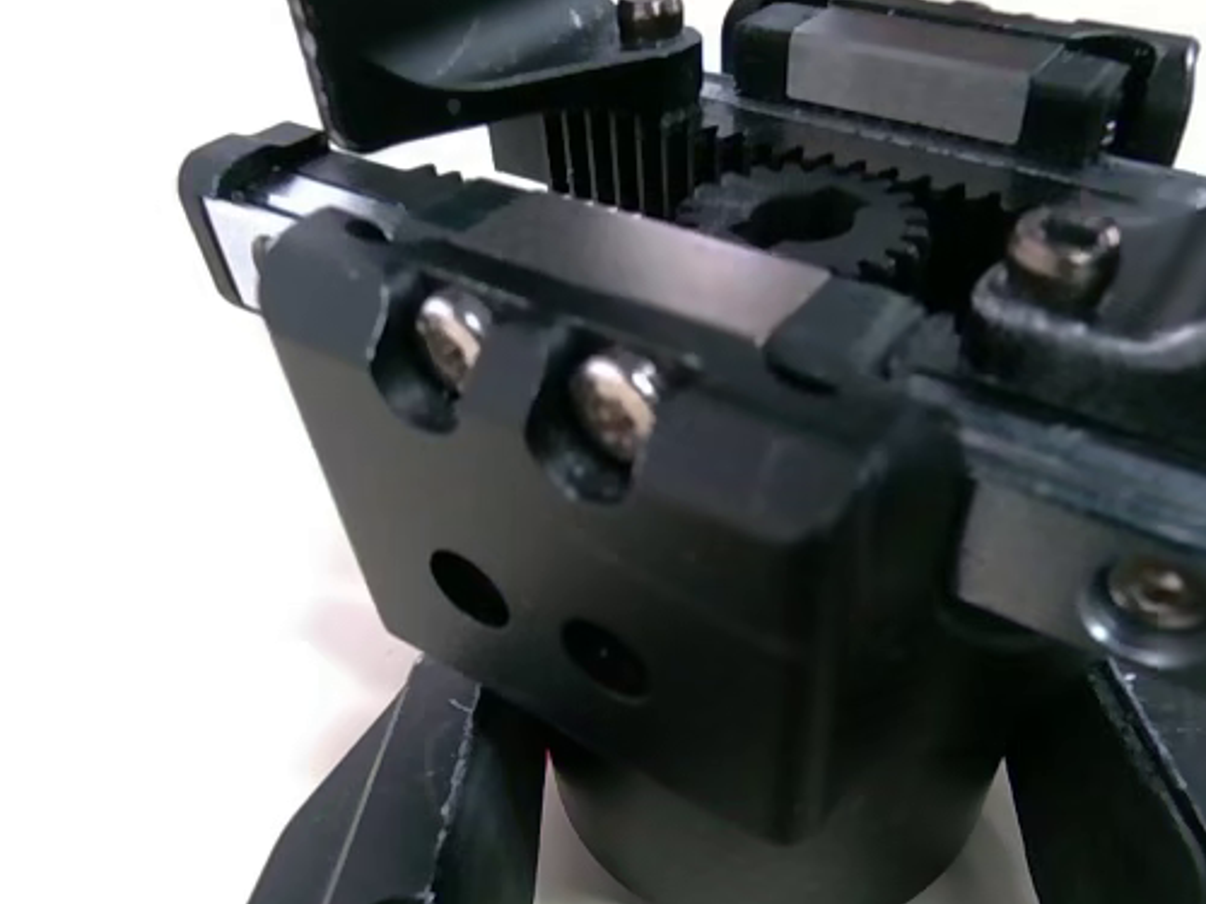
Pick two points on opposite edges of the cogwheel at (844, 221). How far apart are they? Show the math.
Physical size ≈ 1.6 cm
Endpoints: (710, 183), (926, 244)
Size in the image = √((926 - 710)² + (244 - 183)²) = 224 px
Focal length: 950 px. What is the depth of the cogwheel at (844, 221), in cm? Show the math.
Depth = focal length × physical size / size in the image = 950 × 1.6 / 224 = 6.8 cm
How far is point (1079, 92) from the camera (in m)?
0.063
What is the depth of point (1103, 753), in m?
0.071
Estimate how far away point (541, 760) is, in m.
0.080
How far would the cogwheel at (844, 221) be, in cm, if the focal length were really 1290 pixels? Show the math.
Depth = focal length × physical size / size in the image = 1290 × 1.6 / 224 = 9.2 cm
